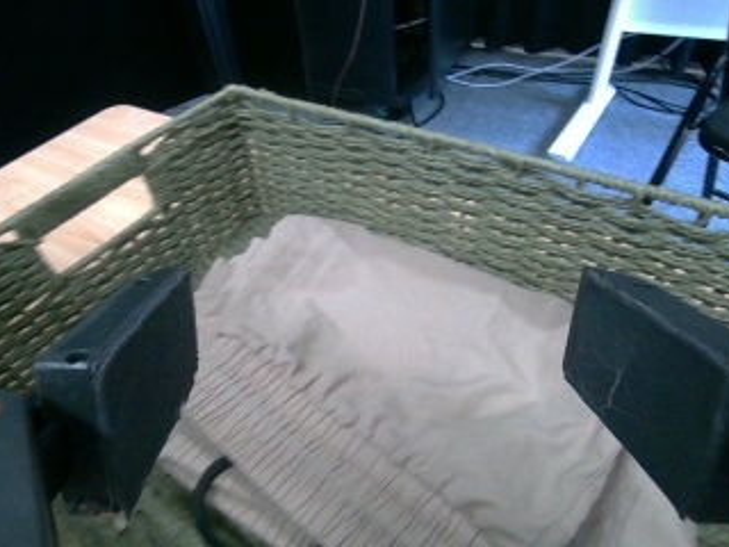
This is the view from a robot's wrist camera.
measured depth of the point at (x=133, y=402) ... 67 mm
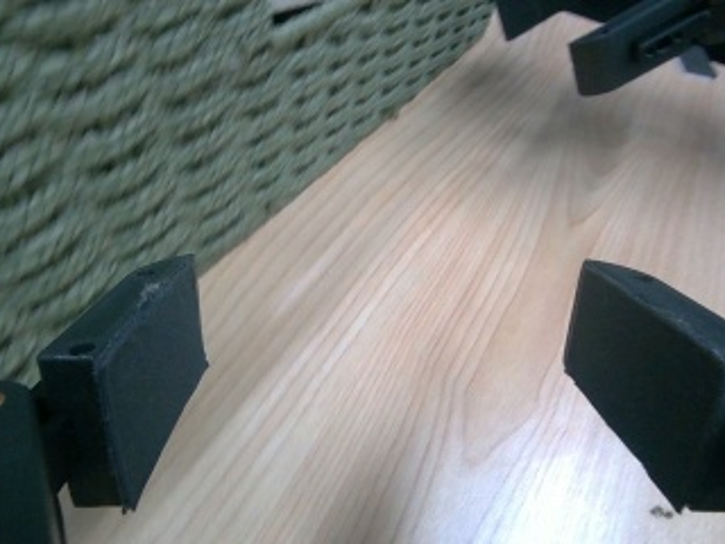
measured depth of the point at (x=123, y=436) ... 67 mm
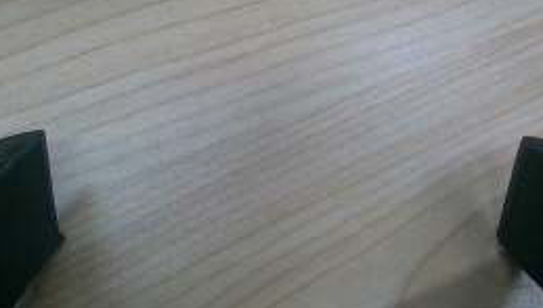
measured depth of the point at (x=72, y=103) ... 106 mm
